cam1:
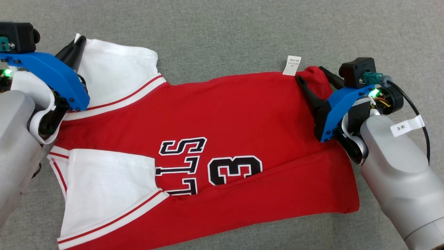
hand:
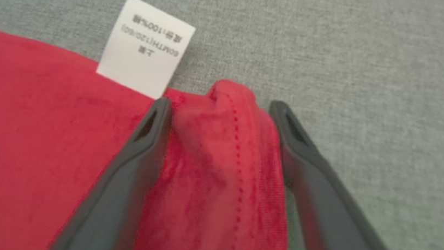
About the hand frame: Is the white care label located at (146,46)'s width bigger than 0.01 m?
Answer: Yes
